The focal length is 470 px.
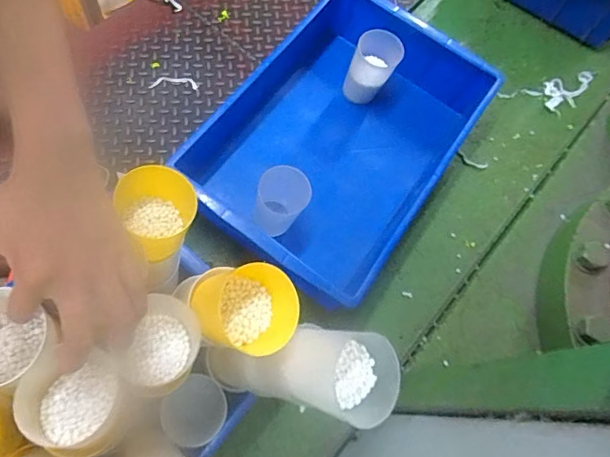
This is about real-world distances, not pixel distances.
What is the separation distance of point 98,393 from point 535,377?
11.31 inches

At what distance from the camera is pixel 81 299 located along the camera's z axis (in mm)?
296

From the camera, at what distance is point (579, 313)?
22.31 inches

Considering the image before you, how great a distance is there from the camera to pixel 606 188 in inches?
25.11

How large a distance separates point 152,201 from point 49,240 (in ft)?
0.42

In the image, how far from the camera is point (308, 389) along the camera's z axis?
0.37 m

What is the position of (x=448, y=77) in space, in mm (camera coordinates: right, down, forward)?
(203, -217, 686)

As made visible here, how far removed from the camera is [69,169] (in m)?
0.29

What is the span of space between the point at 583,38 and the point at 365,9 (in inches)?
15.51

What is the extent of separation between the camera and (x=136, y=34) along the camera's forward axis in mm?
1233

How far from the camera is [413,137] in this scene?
68.3cm

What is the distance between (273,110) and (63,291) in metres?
0.47

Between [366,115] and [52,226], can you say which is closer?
[52,226]

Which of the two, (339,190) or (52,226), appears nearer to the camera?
(52,226)

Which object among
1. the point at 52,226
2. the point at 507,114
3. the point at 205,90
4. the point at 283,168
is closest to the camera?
the point at 52,226

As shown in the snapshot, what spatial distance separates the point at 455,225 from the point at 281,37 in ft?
2.73

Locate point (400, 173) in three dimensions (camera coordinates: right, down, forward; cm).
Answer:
(12.9, -7.8, 66.7)

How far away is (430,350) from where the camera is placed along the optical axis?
610mm

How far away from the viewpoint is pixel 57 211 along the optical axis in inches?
11.19

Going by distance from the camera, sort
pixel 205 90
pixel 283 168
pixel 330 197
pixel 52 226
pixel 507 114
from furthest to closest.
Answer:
1. pixel 205 90
2. pixel 507 114
3. pixel 330 197
4. pixel 283 168
5. pixel 52 226

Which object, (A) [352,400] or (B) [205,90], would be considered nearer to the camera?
(A) [352,400]

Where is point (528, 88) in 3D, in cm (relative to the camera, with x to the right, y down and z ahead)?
(34.8, -22.4, 77.2)

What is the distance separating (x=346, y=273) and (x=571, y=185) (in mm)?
331
